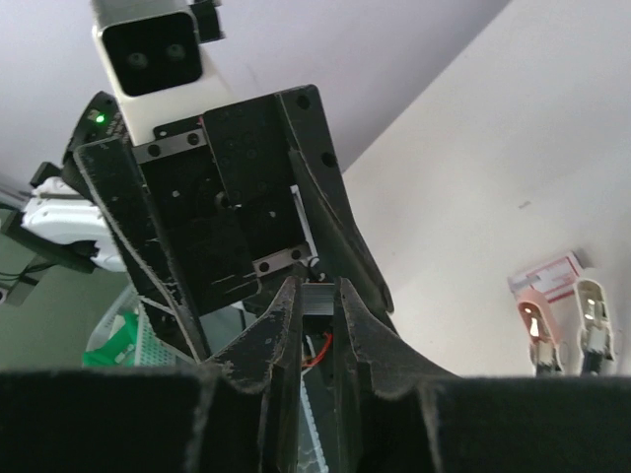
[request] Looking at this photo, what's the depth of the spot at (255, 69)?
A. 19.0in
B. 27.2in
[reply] B. 27.2in
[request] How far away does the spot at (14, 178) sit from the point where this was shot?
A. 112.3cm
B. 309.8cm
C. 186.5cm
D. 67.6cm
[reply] D. 67.6cm
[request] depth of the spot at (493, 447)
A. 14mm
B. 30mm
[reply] B. 30mm
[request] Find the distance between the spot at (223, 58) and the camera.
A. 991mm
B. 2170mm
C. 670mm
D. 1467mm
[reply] C. 670mm
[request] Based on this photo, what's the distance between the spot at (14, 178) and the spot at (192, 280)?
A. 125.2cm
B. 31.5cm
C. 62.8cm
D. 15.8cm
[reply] C. 62.8cm
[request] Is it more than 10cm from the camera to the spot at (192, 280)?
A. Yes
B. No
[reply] A. Yes
